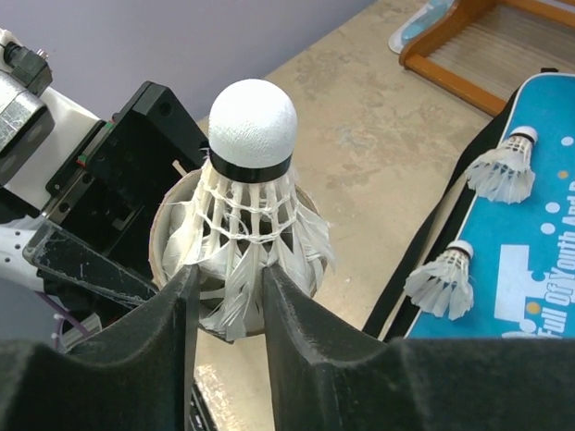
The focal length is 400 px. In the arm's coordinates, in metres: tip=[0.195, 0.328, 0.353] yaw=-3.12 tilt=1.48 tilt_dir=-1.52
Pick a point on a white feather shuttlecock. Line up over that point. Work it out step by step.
White feather shuttlecock: at (245, 227)
Going straight down, the gripper lands at: (230, 269)
Error right in the picture ≈ 0.013 m
Error up in the picture ≈ 0.004 m
Picture right, in the arm's axes = (cos(yaw), sin(yaw)) = (cos(-3.12), sin(-3.12)) = (-1.000, -0.022)
Picture up, in the arm's axes = (-sin(yaw), cos(yaw)) = (0.022, -1.000)
Move = error right × picture right + error up × picture up = 0.013 × (-1.000, -0.022) + 0.004 × (0.022, -1.000) = (-0.013, -0.004) m
Goal = tip + move = (0.195, 0.328) + (-0.013, -0.004) = (0.182, 0.324) m
Length of the move = √((-0.013)² + (-0.004)²) = 0.014 m
Lined up to begin with (within 0.02 m)? 0.014 < 0.02, so yes
